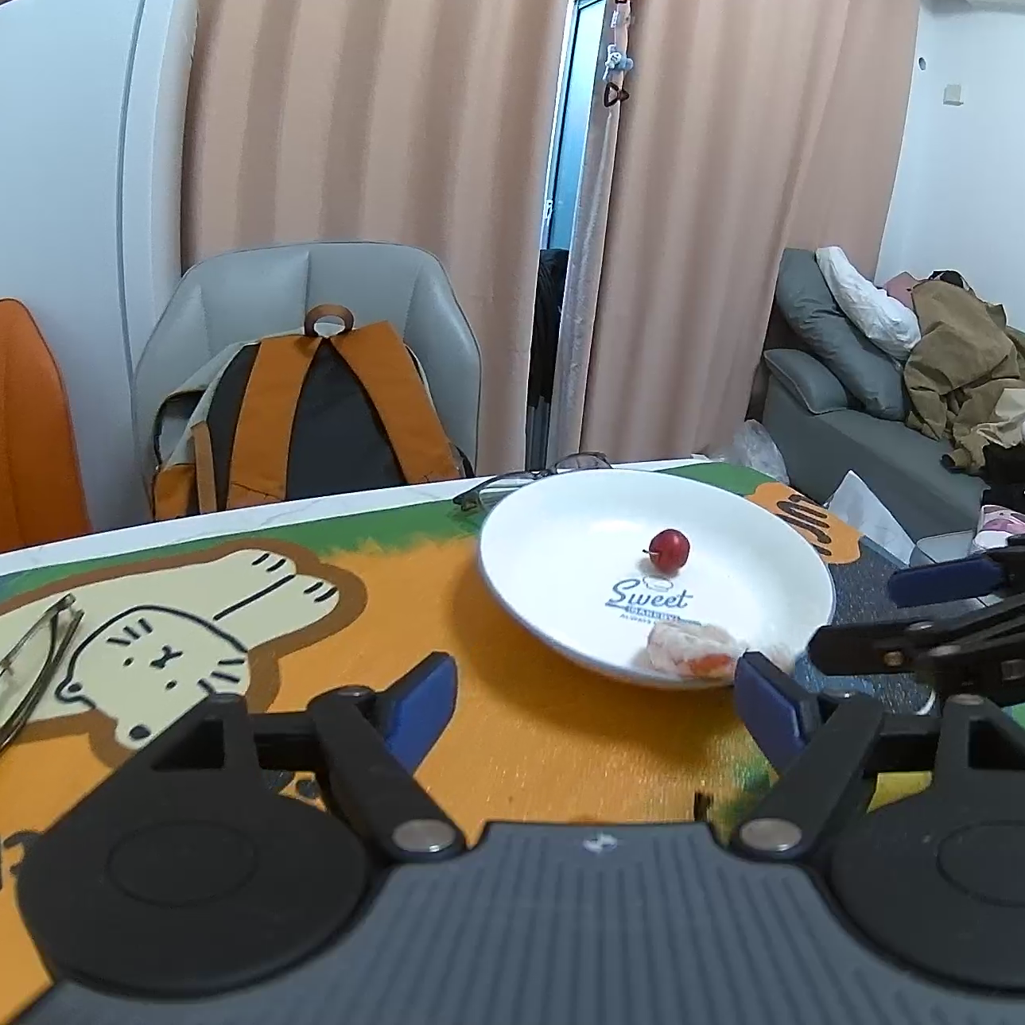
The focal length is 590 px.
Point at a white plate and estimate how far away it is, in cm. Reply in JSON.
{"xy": [562, 545], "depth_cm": 36.8}
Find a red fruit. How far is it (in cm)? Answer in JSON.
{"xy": [668, 549], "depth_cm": 36.7}
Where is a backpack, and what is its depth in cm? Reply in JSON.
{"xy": [293, 416], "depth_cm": 58.4}
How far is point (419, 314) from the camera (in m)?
0.71
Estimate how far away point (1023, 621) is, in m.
0.14
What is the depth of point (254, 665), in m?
0.26
